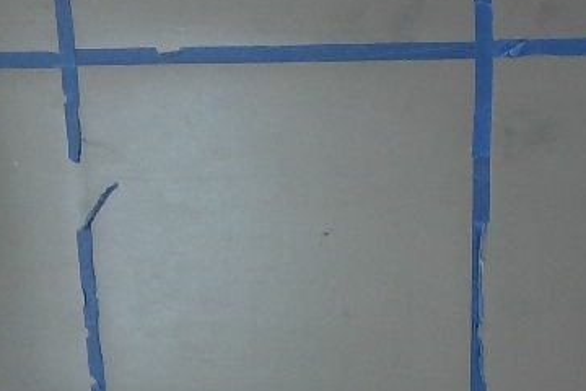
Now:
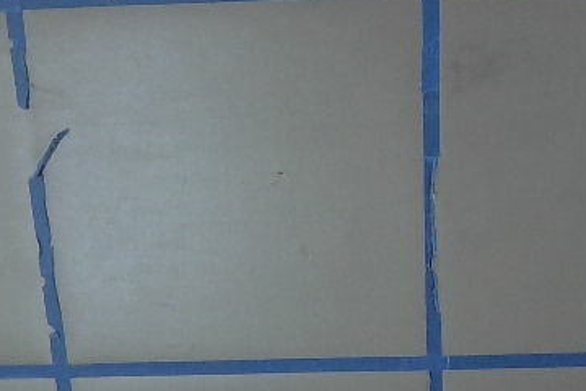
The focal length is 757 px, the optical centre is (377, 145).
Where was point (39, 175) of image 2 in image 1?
[88, 227]
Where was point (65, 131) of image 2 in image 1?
[115, 185]
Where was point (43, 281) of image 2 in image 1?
[86, 332]
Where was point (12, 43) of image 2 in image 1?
[66, 98]
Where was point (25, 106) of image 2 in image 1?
[76, 160]
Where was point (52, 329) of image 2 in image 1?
[94, 380]
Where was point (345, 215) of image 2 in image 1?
[391, 279]
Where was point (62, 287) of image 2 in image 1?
[106, 339]
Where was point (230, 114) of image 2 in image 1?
[277, 174]
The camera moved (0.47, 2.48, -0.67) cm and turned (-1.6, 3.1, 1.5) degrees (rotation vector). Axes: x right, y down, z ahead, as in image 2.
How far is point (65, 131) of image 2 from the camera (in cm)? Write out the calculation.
In image 1: (115, 185)
Lens distortion: small
Corrected for the turn = (115, 185) rotated by (1.6, -3.1, -1.5) degrees = (69, 172)
Shift in y = 172 − 131 = 41 px
Pixels from centre = 172 − 145 = 27 px
Depth = (focal length × move down − pixels from centre × move ahead) / shift = (757 × 2.48 − 27 × (-0.67)) / 41 = (1877.36 − (-18.09)) / 41 = 1895.45 / 41 = 46.2 cm
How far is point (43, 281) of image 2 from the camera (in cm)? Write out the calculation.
In image 1: (86, 332)
Lens distortion: small
Corrected for the turn = (86, 332) rotated by (1.6, -3.1, -1.5) degrees = (45, 322)
Shift in y = 322 − 281 = 41 px
Pixels from centre = 322 − 145 = 177 px
Depth = (focal length × move down − pixels from centre × move ahead) / shift = (757 × 2.48 − 177 × (-0.67)) / 41 = (1877.36 − (-118.59)) / 41 = 1995.95 / 41 = 48.7 cm
